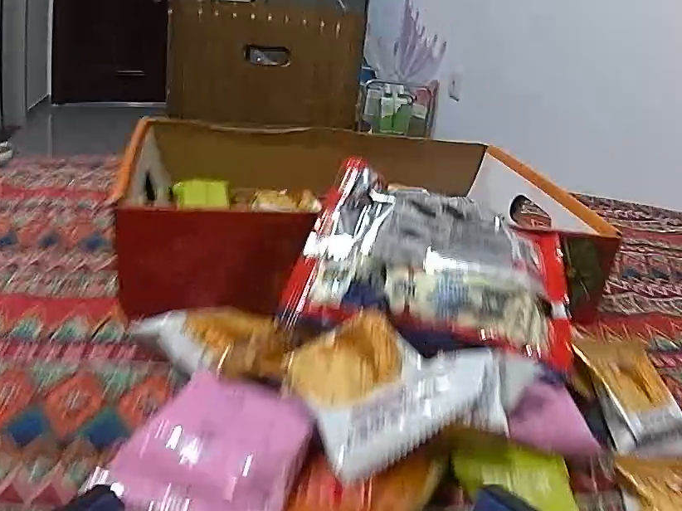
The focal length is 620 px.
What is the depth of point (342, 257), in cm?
29.7
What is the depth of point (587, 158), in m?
1.143
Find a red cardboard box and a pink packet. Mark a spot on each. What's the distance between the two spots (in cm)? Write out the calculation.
Red cardboard box: pixel (177, 257), depth: about 32.2 cm
Pink packet: pixel (213, 463), depth: about 21.9 cm
Gap in the image plane: about 9.4 cm
Depth gap = 32.2 - 21.9 = 10.3 cm
Straight-line distance = sqrt(gap in the image plane^2 + depth gap^2) = sqrt(9.4^2 + 10.3^2) = 13.9 cm
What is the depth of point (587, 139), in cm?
113.8
